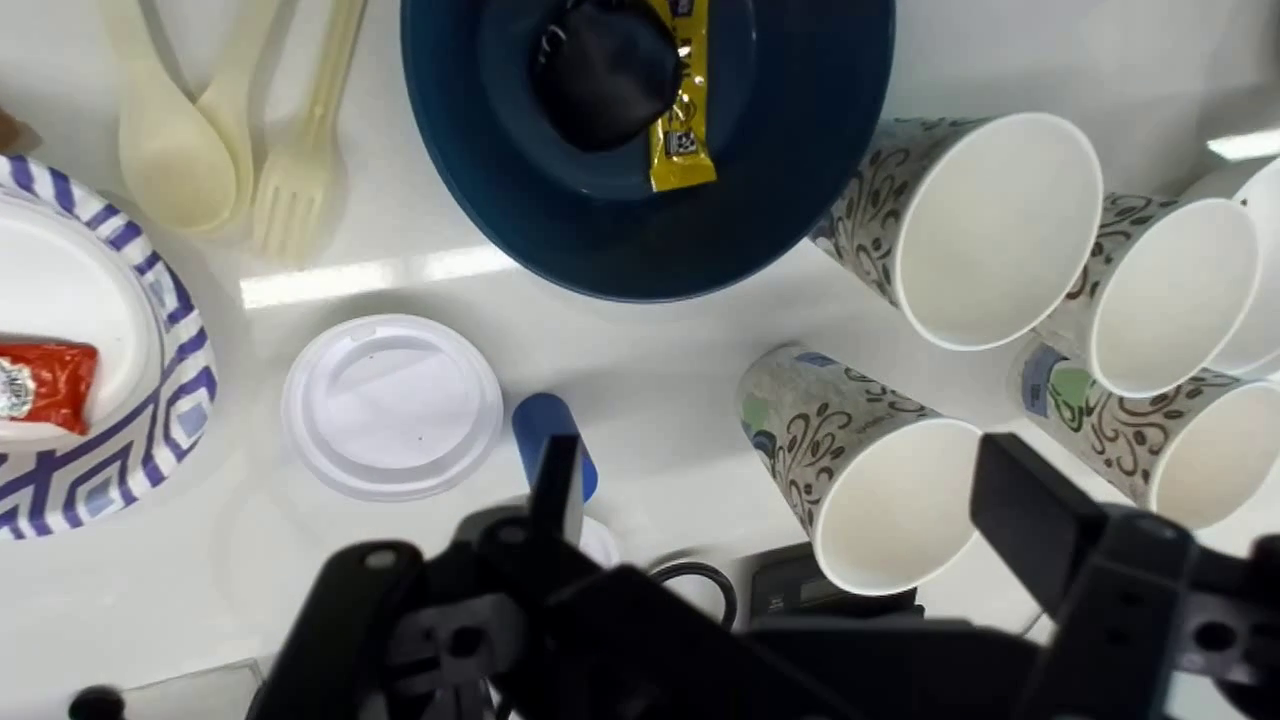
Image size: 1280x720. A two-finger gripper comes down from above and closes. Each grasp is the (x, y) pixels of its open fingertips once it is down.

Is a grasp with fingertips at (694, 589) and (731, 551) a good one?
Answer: Yes

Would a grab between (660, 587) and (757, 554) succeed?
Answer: Yes

